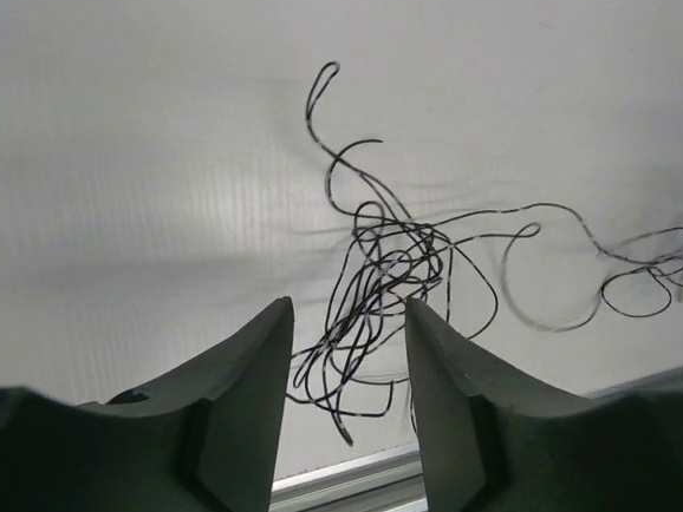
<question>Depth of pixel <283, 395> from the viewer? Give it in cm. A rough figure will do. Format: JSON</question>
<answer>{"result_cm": 14}</answer>
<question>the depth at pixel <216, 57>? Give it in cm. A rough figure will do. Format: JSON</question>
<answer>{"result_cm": 23}</answer>
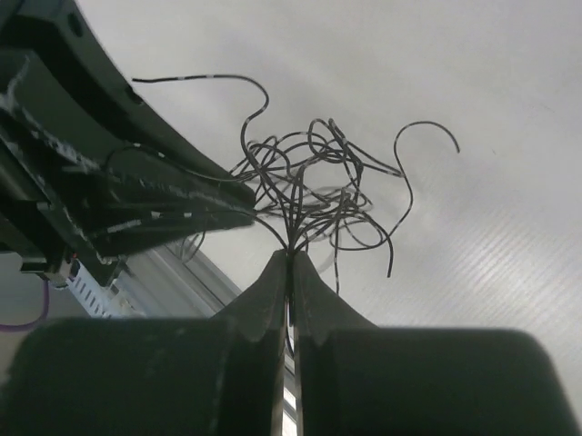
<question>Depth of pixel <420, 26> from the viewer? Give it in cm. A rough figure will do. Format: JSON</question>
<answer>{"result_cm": 29}</answer>
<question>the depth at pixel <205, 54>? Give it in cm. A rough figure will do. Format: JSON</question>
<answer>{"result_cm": 37}</answer>
